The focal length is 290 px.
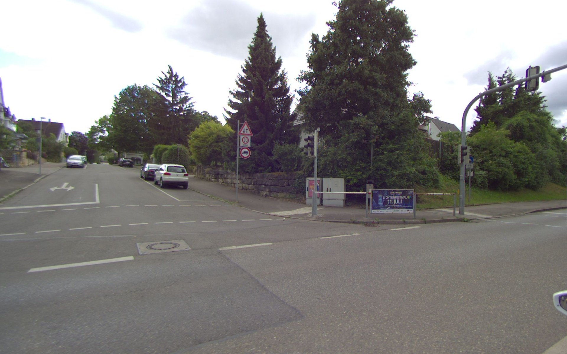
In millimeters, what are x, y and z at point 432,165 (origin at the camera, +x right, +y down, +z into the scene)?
(9982, -863, 19802)

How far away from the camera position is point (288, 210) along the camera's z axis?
1221 cm

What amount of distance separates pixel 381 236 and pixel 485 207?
11.1m

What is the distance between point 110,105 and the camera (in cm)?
6704

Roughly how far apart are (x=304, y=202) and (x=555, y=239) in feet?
33.1

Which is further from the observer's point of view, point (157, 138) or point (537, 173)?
point (157, 138)

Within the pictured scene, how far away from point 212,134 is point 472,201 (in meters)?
21.6

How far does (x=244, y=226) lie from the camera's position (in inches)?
337

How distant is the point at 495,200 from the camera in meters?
18.5

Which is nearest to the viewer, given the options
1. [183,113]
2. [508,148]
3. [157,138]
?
[508,148]

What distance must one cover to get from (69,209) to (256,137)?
39.7ft

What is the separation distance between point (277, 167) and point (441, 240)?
46.5 feet

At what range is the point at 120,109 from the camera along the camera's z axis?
216ft

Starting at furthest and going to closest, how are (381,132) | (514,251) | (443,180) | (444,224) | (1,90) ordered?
1. (1,90)
2. (443,180)
3. (381,132)
4. (444,224)
5. (514,251)

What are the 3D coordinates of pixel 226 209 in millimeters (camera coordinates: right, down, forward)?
(-2413, 1215, 11900)

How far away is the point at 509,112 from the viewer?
29832 mm

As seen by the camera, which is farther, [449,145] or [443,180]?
[449,145]

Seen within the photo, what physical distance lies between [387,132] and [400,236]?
8.77 meters

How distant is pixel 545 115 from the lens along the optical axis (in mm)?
32722

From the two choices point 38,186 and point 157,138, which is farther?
point 157,138

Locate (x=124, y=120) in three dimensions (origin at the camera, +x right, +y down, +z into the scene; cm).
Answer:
(-3671, -1292, 6638)

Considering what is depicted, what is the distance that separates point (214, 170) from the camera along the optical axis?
25945mm

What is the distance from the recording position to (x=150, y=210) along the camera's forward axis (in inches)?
412
